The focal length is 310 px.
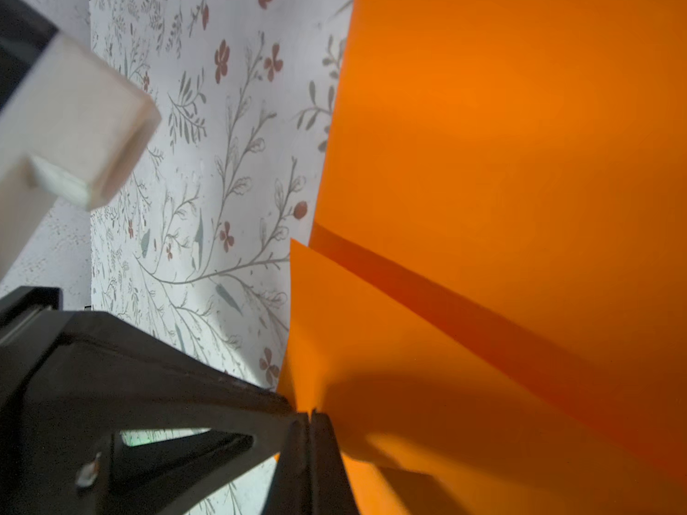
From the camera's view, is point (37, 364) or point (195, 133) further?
point (195, 133)

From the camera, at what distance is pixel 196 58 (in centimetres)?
16.2

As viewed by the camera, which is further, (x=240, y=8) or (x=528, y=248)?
(x=240, y=8)

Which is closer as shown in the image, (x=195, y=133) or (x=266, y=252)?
(x=266, y=252)

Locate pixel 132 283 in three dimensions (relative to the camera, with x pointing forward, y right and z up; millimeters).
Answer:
(283, -208, -24)

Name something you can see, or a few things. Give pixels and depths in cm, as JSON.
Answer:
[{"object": "sheet", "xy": [543, 153], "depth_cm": 5.8}]

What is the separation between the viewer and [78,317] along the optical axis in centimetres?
9.3

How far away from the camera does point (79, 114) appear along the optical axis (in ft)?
0.202

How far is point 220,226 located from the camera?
15.4 centimetres

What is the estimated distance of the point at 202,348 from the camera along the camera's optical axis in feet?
0.579

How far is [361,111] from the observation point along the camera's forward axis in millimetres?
85

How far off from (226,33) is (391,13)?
0.340ft

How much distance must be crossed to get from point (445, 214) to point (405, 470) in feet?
0.214

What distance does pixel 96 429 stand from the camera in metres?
0.072

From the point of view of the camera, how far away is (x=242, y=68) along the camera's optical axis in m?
0.132

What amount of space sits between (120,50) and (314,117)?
0.299 metres

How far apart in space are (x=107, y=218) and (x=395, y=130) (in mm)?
408

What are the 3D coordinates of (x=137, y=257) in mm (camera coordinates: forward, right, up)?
(265, -190, 0)
